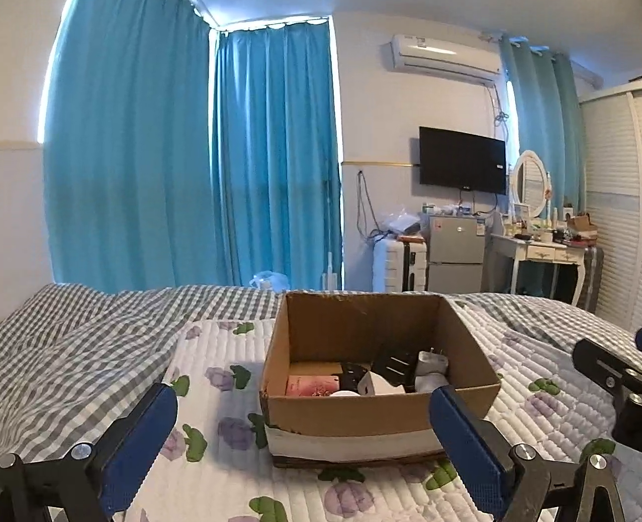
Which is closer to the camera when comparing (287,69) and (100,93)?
(100,93)

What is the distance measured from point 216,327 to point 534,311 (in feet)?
2.03

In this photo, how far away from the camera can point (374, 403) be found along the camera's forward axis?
216mm

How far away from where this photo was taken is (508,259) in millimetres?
1885

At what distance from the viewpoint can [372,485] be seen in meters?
0.23

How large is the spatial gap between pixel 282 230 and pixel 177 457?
212.2cm

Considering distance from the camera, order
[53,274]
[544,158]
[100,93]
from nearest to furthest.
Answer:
[53,274] → [100,93] → [544,158]

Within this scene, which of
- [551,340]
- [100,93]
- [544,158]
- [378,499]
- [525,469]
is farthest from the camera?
[544,158]

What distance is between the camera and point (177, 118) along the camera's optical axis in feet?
5.00

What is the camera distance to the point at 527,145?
1.92m

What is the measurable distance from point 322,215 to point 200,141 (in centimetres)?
104.0

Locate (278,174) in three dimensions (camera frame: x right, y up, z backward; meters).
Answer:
(-0.310, 0.647, -2.213)

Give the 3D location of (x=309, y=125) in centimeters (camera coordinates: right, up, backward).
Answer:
(-7.7, 102.1, -214.6)

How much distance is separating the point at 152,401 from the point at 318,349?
0.34m

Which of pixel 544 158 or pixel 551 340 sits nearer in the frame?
pixel 551 340

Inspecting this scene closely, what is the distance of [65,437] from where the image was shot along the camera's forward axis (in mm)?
143

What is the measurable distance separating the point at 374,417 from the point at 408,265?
64.91 inches

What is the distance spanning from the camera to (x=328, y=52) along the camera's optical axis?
6.604 feet

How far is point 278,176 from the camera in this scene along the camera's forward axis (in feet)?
7.27

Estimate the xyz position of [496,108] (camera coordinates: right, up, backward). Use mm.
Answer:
(1415, 1278, -1965)

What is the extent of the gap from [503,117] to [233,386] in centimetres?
263.8

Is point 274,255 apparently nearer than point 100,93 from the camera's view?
No

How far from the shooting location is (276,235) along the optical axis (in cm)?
229.1
